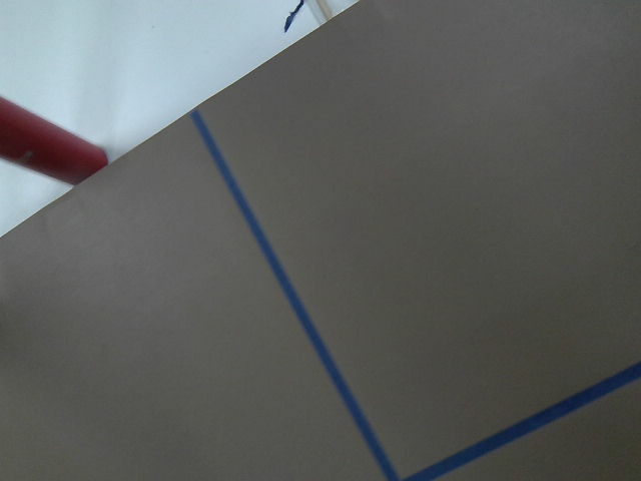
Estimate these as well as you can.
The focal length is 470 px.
Distance (the surface at x=579, y=118, the surface at x=542, y=27) (inches) ... 3.5
farther target (the surface at x=580, y=186, the surface at x=130, y=412) ... surface at x=130, y=412
depth at the surface at x=579, y=118 (inches) ... 15.0
est. distance the surface at x=44, y=456 to the surface at x=350, y=75 (inches) ... 18.4
camera-to-surface at x=44, y=456 distance (inches) ... 17.6
